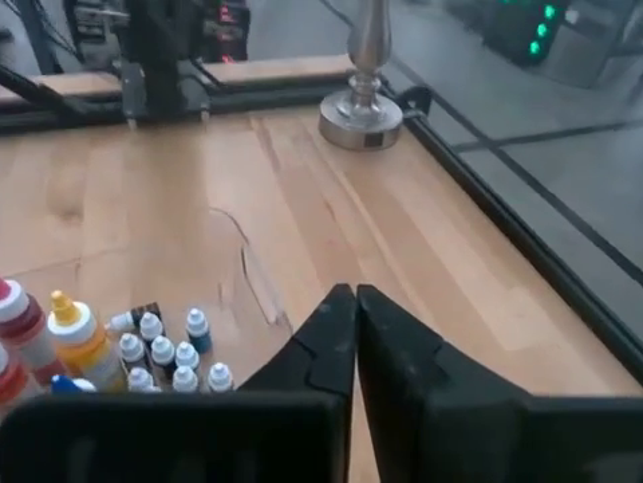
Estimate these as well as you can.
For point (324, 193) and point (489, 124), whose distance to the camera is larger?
Point (489, 124).
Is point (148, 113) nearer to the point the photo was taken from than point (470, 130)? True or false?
True.
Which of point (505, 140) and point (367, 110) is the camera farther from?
Point (505, 140).
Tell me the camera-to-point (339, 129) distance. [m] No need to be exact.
0.63 metres.
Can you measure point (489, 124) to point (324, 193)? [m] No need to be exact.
2.30 metres.
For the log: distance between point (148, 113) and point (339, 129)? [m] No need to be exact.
0.28 metres.
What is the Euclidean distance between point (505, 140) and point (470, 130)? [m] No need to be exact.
0.19 metres.
